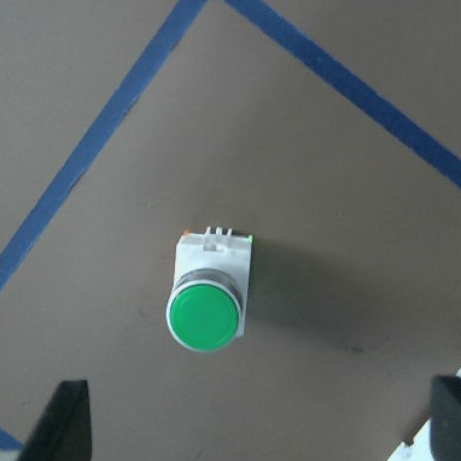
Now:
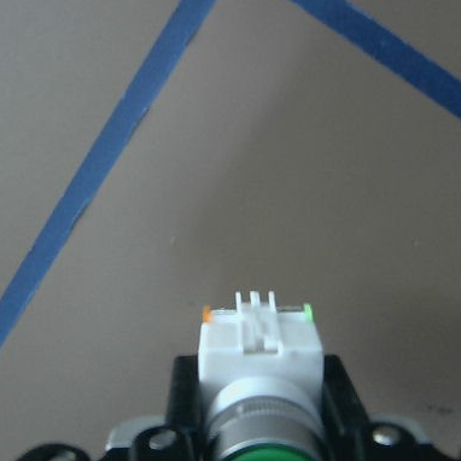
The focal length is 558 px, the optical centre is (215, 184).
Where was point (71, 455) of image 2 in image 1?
on the gripper
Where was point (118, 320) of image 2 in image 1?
[102, 269]
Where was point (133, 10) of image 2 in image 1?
[130, 21]
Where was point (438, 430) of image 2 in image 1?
[352, 366]
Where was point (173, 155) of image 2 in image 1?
[154, 136]
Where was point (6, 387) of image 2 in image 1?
[3, 324]
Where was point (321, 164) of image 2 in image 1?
[269, 149]
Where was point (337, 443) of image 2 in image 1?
on the gripper
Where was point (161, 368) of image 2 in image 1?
[134, 310]
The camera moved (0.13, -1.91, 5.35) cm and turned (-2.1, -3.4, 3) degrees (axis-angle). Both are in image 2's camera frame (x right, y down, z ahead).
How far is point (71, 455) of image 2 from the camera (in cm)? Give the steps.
Match in image 1: it moves with the camera, so can't triangulate
Estimated depth ≈ 10.9 cm
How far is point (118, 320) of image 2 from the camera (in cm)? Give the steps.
Match in image 1: (102, 269)
Lens distortion: small
With the camera's turn undone = (102, 269) rotated by (2.1, 3.4, -3) degrees = (141, 252)
Parallax in y = 252 - 320 = -68 px
Pixels from centre = 252 - 184 = 68 px
Depth = (focal length × move down - pixels from centre × move ahead) / parallax = (558 × (-1.91) - 68 × 5.35) / (-68) = (-1065.78 - 363.8) / (-68) = -1429.58 / (-68) = 21.0 cm
